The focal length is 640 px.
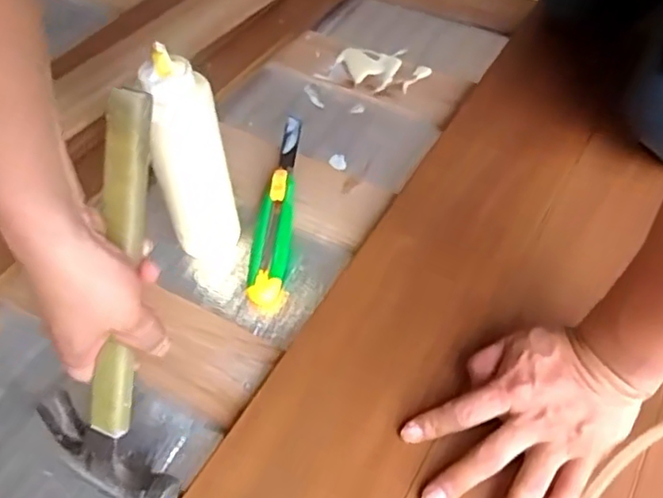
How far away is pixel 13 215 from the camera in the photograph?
0.361 m

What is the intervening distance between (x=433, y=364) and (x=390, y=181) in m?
0.222

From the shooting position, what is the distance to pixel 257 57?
0.792m

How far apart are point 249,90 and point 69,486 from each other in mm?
485

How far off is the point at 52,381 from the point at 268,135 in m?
0.350

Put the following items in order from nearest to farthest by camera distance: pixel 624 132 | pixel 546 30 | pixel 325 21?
pixel 624 132
pixel 546 30
pixel 325 21

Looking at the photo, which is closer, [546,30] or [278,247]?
[278,247]

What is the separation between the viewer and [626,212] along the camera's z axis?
2.055ft

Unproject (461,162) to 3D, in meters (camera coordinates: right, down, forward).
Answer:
(0.132, -0.088, 0.652)

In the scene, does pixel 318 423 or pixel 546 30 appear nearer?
pixel 318 423

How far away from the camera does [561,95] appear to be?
2.403 ft

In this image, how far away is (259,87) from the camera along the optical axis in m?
0.784

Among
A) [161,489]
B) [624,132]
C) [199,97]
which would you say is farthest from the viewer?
[624,132]

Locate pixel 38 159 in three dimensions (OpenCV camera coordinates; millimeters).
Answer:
(-167, -51, 364)

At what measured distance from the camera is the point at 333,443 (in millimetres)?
471

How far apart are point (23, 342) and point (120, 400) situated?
6.33 inches

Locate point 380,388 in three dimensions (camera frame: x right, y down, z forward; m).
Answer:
(0.038, 0.108, 0.499)

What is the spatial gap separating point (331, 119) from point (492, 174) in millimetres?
205

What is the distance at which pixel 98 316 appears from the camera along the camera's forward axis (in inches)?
15.40

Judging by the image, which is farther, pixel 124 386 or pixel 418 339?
pixel 418 339

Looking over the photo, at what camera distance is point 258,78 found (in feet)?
2.599

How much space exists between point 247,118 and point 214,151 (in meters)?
0.213

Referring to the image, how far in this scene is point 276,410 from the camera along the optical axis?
1.596ft
